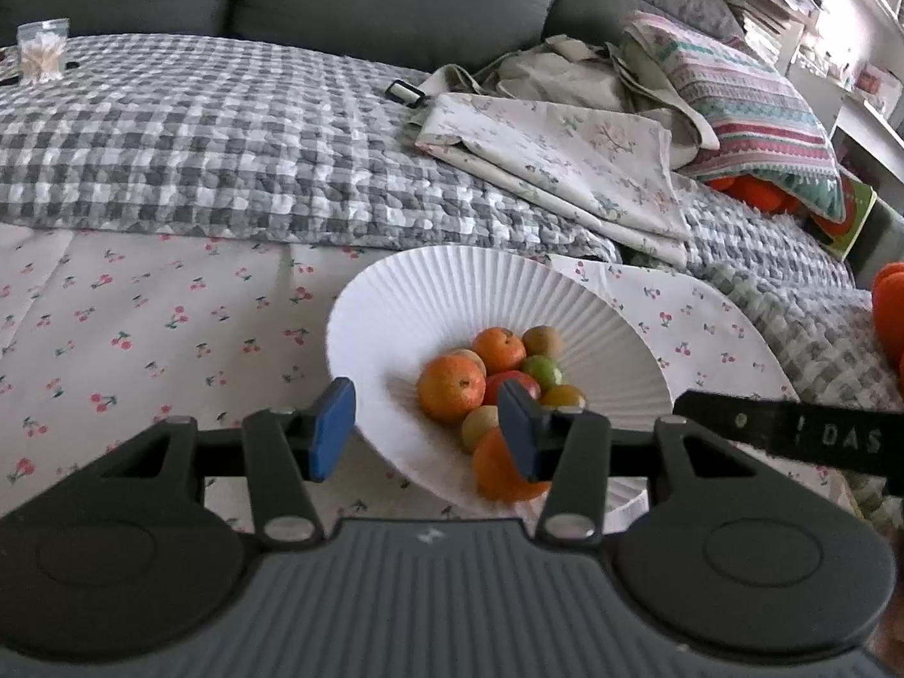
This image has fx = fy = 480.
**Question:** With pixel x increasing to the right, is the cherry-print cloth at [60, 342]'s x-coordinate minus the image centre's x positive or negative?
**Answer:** Negative

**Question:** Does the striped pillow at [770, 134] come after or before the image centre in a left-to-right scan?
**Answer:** After

